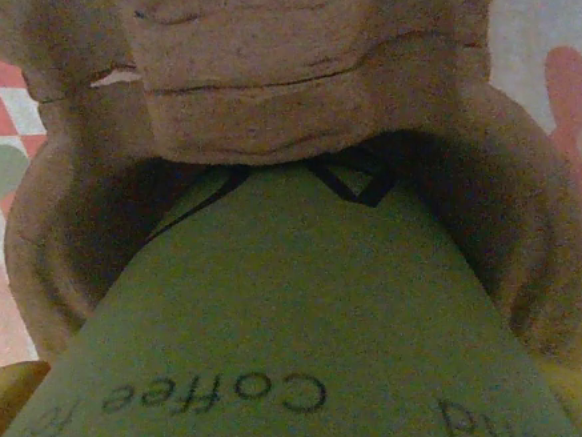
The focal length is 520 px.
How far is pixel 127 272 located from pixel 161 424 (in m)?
0.031

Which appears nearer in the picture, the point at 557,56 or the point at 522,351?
the point at 522,351

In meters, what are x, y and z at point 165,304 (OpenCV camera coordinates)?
(-0.015, 0.011, 0.064)

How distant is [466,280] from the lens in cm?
7.8

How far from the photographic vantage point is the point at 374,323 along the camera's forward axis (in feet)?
0.199

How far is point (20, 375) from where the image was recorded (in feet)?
0.272

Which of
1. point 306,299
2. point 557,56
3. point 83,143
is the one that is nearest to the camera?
point 306,299

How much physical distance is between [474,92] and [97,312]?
0.061 metres

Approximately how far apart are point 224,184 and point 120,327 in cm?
3.1

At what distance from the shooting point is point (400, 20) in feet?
0.240

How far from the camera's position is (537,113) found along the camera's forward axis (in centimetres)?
11.3

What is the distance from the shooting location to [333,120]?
75 mm

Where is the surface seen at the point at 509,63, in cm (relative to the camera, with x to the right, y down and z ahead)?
(4.5, -3.2, 10.7)

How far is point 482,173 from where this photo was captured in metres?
0.084

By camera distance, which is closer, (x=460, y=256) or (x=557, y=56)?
(x=460, y=256)

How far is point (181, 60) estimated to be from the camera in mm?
72

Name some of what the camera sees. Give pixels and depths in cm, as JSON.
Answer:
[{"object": "takeout coffee", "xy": [272, 324], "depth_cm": 5.9}, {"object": "brown pulp cup carrier", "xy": [247, 29], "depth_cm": 7.1}]
